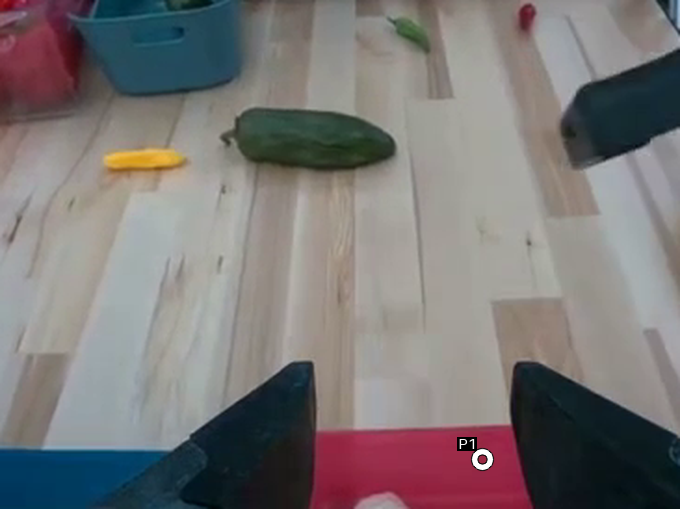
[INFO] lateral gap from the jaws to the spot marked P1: Right 45 mm
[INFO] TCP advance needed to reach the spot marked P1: 135 mm
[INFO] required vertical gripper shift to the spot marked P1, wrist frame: Down 112 mm
